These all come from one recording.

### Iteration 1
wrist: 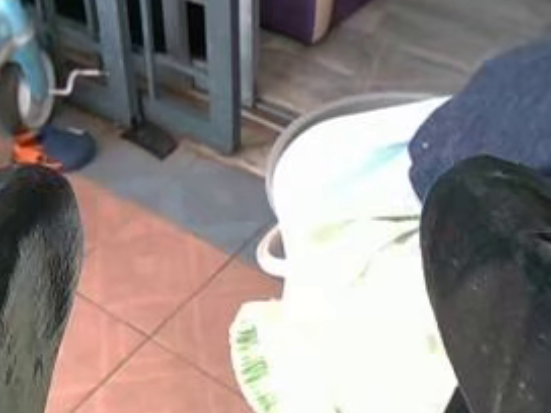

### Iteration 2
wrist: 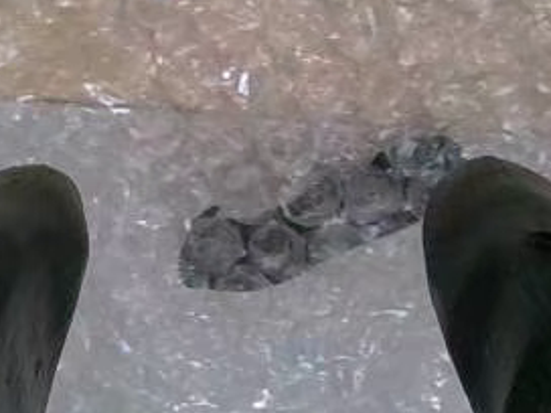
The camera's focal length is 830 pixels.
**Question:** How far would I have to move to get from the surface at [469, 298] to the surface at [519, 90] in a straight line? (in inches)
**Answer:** approx. 2.4 inches

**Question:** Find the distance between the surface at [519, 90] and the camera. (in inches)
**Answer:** approx. 5.5 inches

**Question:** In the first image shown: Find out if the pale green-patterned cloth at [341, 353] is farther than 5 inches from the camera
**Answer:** yes

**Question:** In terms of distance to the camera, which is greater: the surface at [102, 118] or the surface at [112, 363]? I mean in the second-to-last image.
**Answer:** the surface at [102, 118]

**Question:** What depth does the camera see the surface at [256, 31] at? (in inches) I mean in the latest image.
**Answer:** approx. 5.1 inches

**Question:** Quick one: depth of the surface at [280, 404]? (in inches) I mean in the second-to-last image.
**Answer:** approx. 11.0 inches

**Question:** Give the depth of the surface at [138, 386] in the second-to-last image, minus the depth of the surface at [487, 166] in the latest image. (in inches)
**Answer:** 36.1 inches

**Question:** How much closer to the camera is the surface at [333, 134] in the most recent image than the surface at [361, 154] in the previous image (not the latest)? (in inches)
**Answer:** 8.2 inches

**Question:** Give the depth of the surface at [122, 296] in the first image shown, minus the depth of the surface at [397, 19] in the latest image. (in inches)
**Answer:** 38.5 inches

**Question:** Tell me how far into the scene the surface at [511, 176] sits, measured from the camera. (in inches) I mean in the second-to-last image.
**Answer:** approx. 3.7 inches

